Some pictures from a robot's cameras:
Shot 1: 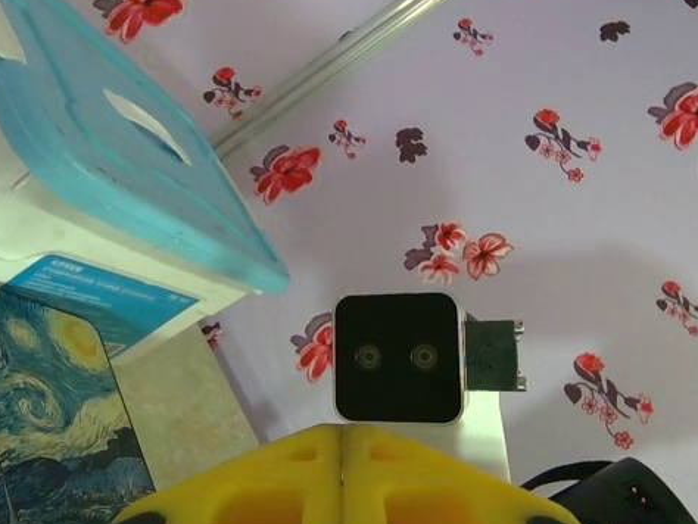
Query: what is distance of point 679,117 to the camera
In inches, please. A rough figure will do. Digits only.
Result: 30
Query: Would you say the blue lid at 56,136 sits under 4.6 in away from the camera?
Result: No
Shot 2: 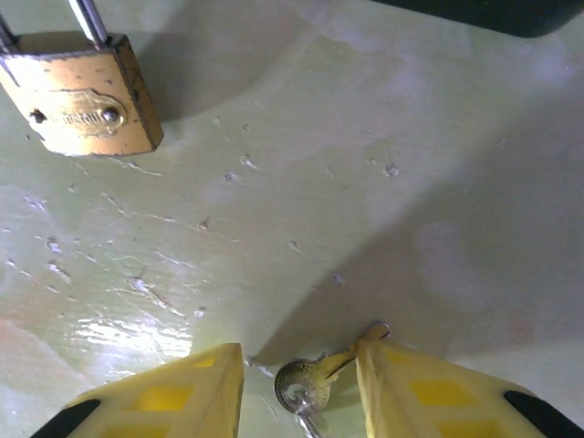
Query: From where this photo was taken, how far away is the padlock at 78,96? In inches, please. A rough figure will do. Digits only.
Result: 3
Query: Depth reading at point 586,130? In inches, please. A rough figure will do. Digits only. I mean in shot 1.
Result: 31
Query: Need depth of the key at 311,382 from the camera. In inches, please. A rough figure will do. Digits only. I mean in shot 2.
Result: 4
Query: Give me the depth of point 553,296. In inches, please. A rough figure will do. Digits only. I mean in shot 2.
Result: 4
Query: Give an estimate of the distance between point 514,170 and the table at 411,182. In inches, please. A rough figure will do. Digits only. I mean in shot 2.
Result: 1
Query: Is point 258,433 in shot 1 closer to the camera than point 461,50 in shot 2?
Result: No
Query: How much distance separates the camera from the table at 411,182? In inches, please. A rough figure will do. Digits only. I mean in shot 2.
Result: 4
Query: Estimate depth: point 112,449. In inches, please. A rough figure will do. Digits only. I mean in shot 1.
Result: 13
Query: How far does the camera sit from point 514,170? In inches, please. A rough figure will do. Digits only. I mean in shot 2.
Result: 4
